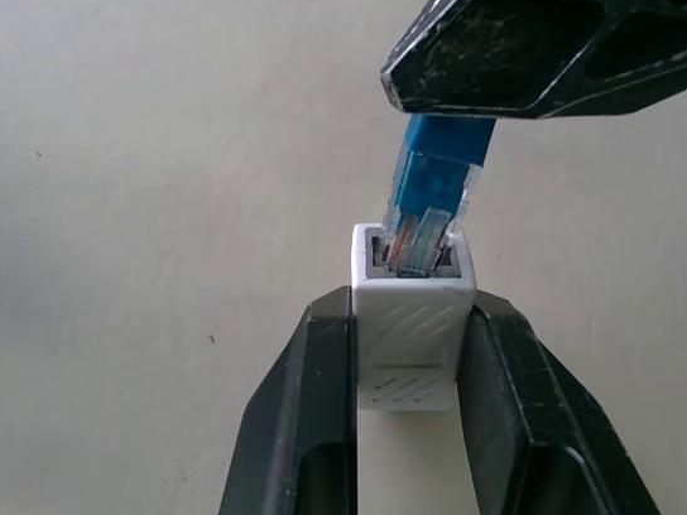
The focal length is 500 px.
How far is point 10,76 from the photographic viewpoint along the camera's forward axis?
0.139 m

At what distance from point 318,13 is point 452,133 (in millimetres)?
105

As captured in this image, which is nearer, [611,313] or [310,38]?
[611,313]

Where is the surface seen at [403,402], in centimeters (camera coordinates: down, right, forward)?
(2.8, 1.2, 9.5)

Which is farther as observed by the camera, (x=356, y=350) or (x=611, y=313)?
(x=611, y=313)

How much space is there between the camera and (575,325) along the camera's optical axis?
116mm

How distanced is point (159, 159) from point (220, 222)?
0.025 m

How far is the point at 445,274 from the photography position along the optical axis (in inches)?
3.35

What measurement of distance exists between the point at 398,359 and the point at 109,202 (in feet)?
0.269

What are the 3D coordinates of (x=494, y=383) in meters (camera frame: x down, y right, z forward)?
(0.018, 0.022, 0.069)

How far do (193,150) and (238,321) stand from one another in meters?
0.049

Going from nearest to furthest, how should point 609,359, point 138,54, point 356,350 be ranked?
point 356,350 < point 609,359 < point 138,54

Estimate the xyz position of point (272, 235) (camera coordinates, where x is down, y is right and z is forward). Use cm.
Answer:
(-0.5, -1.7, 12.3)

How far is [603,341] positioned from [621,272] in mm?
21

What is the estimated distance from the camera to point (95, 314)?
111 mm

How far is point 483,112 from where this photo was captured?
0.068 m

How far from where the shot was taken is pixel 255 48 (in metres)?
0.150

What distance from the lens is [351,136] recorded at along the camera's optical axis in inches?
5.43

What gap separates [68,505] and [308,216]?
79mm

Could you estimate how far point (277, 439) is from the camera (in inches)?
2.47

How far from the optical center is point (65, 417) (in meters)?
0.102

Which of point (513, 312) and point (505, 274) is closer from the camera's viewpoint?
point (513, 312)

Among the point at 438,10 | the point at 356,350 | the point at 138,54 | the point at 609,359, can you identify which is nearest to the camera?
the point at 438,10
